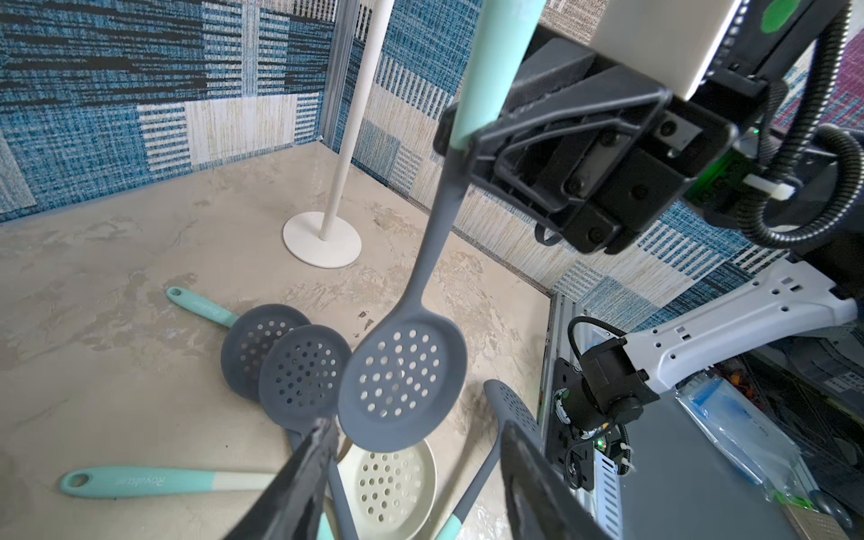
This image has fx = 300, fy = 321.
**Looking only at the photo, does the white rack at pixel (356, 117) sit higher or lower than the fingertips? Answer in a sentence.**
The white rack at pixel (356, 117) is higher in the photo.

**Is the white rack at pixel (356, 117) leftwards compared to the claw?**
Yes

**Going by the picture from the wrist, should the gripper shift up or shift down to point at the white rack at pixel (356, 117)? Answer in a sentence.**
The gripper, to aim squarely at the white rack at pixel (356, 117), must move in the image up.

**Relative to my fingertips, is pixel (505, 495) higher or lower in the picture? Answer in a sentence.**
In the picture, pixel (505, 495) appears lower than the fingertips.

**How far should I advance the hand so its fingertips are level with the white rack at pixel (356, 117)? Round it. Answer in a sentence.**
Along where the gripper points, the separation between its tips and the white rack at pixel (356, 117) is 0.38 m.

